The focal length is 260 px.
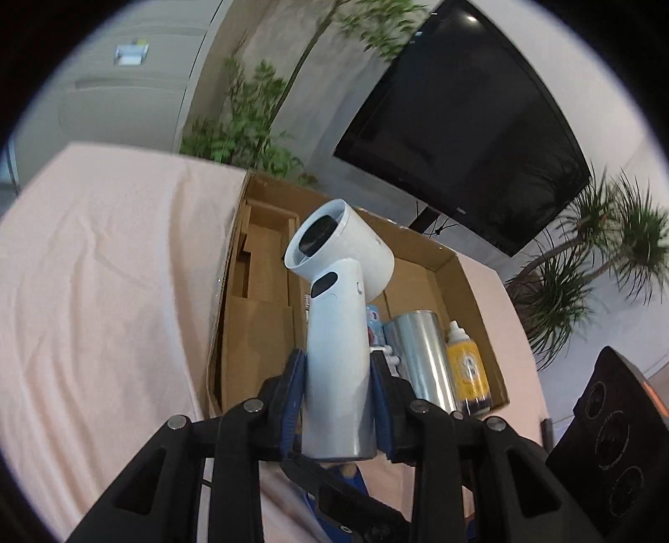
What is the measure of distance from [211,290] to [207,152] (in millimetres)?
520

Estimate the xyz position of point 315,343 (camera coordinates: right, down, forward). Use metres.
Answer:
(-0.009, 0.026, 0.114)

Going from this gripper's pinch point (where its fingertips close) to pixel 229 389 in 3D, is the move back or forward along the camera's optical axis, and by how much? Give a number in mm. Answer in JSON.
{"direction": "forward", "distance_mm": 64}

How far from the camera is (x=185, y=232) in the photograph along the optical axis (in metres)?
0.313

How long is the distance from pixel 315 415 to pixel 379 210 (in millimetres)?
1212

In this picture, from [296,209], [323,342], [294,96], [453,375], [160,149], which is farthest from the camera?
[294,96]

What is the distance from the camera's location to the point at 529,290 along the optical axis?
46.61 inches

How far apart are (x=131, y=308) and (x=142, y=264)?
62 mm

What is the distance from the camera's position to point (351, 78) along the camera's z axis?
0.709 meters

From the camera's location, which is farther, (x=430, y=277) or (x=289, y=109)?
(x=289, y=109)

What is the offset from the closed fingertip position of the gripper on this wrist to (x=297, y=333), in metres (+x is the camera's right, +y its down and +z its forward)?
(-0.038, 0.014, 0.126)

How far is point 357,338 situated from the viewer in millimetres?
112

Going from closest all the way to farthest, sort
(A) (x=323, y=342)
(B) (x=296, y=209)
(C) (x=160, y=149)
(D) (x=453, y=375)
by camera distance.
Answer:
(A) (x=323, y=342), (D) (x=453, y=375), (B) (x=296, y=209), (C) (x=160, y=149)

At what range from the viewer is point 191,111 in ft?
1.514

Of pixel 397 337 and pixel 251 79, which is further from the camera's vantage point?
pixel 251 79

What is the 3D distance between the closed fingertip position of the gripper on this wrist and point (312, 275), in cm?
4.8

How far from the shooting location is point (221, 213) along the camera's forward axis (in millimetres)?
366

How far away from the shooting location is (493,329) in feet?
2.004

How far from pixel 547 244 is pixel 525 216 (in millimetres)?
415

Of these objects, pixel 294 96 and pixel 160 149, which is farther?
pixel 294 96

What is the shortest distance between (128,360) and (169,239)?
17.1 centimetres

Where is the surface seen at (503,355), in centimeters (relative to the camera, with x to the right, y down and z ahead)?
(45.5, 18.9, 57.1)

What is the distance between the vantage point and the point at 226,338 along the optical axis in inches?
7.97

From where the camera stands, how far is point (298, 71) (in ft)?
2.045

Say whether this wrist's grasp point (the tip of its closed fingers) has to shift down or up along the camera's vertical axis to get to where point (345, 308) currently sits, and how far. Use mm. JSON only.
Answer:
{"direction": "up", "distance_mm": 24}

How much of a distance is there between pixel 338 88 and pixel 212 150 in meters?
0.539

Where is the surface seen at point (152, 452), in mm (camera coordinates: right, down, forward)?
(-52, 48, 47)
